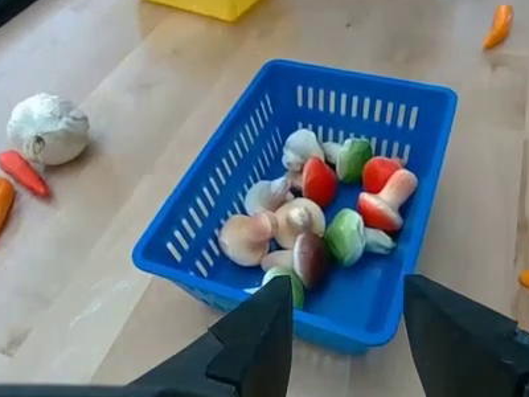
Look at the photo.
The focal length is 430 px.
Along where the gripper points, the separation between its tips and the blue perforated plastic basket at <226, 195> is 129mm.
To center on the blue perforated plastic basket at <226, 195>, the arm must translate left.
